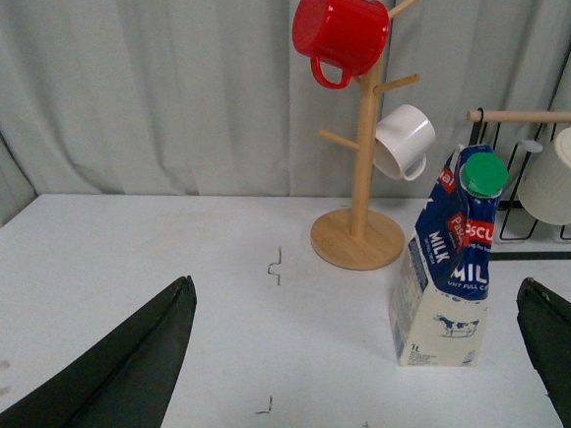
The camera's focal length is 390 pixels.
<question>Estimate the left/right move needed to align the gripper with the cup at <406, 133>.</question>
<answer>0.101 metres to the right</answer>
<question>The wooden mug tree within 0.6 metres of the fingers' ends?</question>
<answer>Yes</answer>
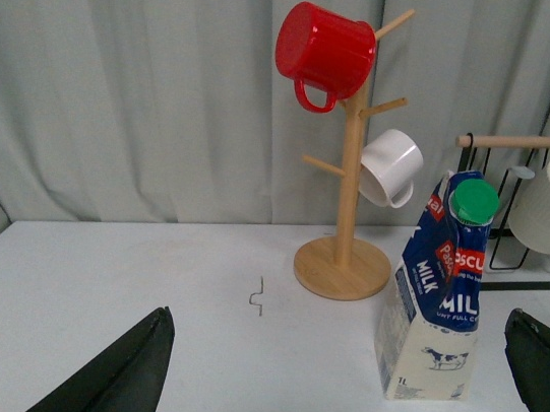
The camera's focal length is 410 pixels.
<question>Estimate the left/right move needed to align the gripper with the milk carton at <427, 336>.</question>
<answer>0.093 metres to the right</answer>
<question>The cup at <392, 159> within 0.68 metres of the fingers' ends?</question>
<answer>Yes</answer>
